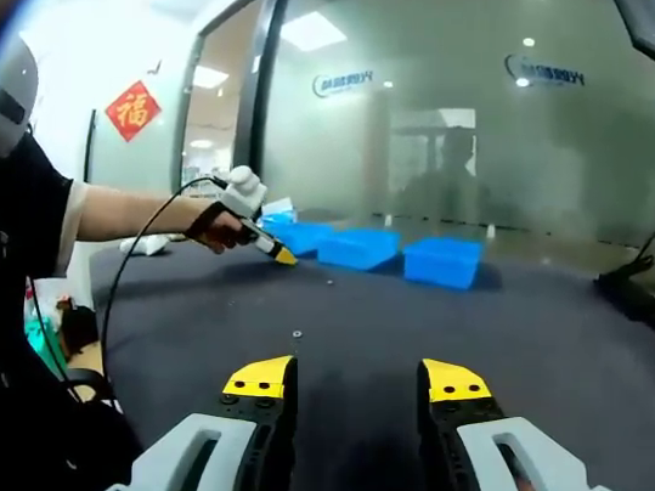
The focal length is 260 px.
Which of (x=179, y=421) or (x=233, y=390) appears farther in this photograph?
(x=179, y=421)

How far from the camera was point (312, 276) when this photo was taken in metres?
0.421

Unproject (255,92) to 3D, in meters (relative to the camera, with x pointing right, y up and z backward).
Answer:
(-0.327, 0.647, -0.939)

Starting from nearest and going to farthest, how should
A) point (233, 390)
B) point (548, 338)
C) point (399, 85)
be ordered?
point (233, 390)
point (548, 338)
point (399, 85)

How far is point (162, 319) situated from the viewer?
242 millimetres

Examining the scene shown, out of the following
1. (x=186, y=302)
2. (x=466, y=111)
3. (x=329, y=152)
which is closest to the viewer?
(x=186, y=302)

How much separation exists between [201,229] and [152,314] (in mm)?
170

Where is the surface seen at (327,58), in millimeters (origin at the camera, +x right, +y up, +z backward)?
(-22, 682, -765)

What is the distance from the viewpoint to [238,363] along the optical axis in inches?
7.36

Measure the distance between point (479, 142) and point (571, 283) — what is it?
416mm

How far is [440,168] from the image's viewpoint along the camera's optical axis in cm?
61.8

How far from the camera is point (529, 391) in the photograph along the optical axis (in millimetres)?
123

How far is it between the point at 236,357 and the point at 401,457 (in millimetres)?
150

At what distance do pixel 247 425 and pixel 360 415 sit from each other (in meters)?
0.100

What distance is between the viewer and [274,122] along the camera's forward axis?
3.151 ft

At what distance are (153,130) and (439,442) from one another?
2015 millimetres

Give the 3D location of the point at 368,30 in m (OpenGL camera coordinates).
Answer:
(0.115, 0.739, -0.651)

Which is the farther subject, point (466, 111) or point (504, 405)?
point (466, 111)

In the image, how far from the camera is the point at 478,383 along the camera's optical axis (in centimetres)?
7.3

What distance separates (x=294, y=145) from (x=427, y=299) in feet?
2.569

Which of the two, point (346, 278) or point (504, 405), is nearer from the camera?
point (504, 405)

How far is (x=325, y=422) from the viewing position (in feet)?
0.430

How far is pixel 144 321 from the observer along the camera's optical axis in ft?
0.753
